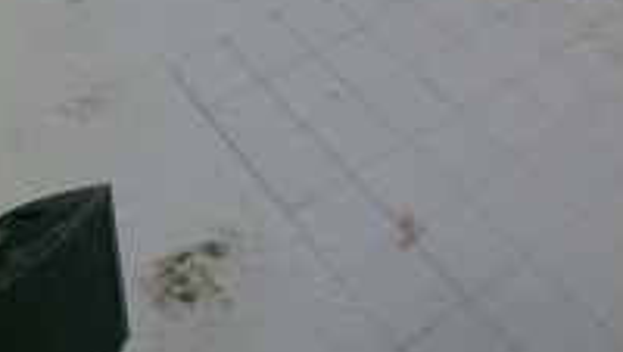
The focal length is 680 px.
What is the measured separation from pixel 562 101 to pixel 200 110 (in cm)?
10.7

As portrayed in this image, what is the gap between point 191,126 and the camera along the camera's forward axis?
7.92 inches

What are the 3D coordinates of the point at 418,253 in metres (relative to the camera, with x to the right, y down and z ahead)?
(0.027, 0.019, 0.167)

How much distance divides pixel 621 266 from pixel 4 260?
0.136 m

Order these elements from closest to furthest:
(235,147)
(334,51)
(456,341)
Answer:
(456,341) < (235,147) < (334,51)

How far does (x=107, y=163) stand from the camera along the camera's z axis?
0.642 feet

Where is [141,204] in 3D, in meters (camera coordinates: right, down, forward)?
(-0.045, 0.008, 0.185)

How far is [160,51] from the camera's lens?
224 millimetres

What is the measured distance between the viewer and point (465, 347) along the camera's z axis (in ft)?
0.493

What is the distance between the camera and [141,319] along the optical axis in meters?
0.164

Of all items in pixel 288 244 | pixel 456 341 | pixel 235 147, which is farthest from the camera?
pixel 235 147

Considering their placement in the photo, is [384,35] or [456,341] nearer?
[456,341]

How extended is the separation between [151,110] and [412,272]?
0.310 ft

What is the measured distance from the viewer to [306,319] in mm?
159

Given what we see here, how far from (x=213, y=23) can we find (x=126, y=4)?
3.4cm

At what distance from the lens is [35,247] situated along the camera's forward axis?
80mm

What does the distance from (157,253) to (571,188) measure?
4.28 inches

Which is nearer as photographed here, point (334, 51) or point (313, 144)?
point (313, 144)

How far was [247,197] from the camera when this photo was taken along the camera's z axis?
7.20 inches

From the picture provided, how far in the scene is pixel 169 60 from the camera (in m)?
0.220

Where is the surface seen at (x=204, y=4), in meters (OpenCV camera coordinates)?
(-0.036, -0.059, 0.237)
